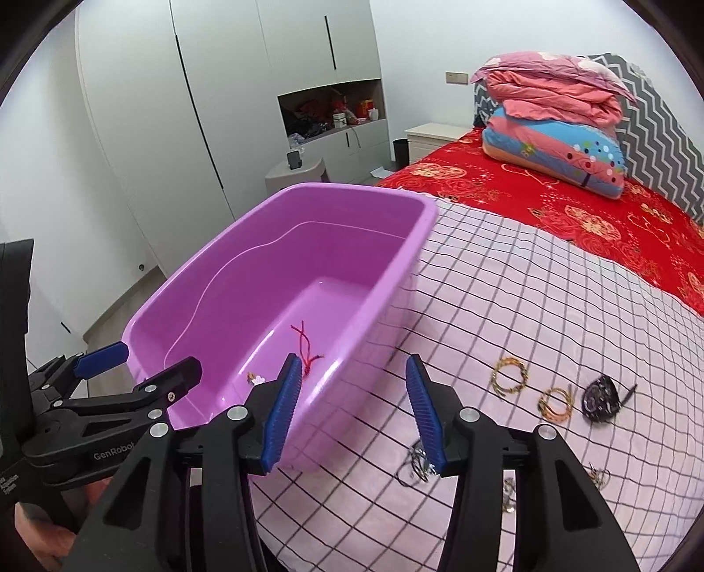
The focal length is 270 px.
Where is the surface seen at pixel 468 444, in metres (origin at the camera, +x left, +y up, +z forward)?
(-0.036, -0.046, 0.071)

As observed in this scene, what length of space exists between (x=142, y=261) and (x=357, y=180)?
5.974 feet

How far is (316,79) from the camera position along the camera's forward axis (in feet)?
4.380

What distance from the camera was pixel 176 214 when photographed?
1.165 meters

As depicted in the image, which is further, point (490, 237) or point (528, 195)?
point (528, 195)

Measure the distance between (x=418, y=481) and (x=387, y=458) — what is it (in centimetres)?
4.8

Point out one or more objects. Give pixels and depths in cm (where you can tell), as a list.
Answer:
- checked blanket [550,308]: 39.0 cm
- thin chain [418,466]

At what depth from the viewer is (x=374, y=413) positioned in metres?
0.324

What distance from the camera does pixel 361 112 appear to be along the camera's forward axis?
1.939 m

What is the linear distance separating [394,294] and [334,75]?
1.968m

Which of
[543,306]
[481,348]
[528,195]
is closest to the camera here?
[481,348]

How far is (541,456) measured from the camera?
57mm

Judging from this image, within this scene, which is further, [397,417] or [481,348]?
[481,348]

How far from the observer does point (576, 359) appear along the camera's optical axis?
31.6 centimetres

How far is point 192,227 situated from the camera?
4.183 feet

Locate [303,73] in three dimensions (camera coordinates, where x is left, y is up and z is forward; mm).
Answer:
(319, 1440, 1248)

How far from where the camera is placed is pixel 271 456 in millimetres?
71

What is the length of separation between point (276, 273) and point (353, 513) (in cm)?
37.0
